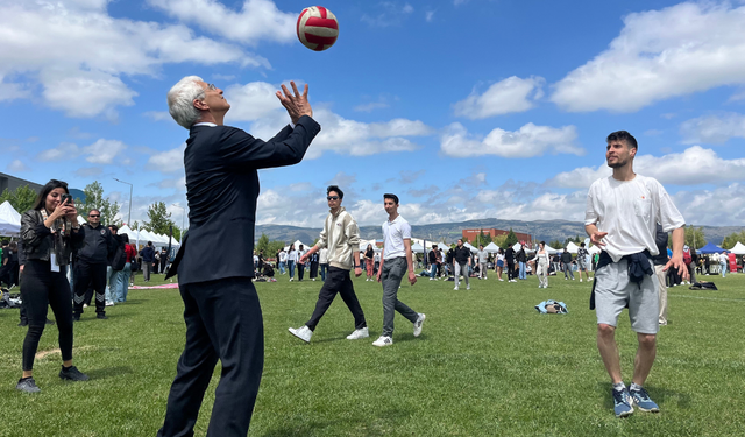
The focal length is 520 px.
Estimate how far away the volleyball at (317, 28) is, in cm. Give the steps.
Edges: (317, 5), (317, 51)
Physical span ≈ 32.1 cm
Apparent span = 51 - 5 = 46 px
Depth = focal length · physical span / apparent span = 520 · 32.1 / 46 = 362.9 cm
